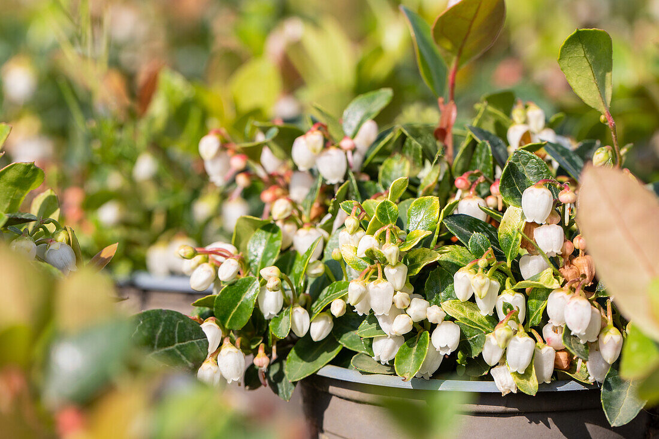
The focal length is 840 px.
[INFO] lens-to-green glossy leaf at 426,53 distance (meters): 0.29
[INFO] farther from camera (the spot at 632,116 vs the flower bud at 231,362): spot at 632,116
[INFO] farther from viewpoint the spot at 305,145 vs the pot rim at 438,384: spot at 305,145
[INFO] camera range to the dark plastic pot at 480,418 (meters): 0.24
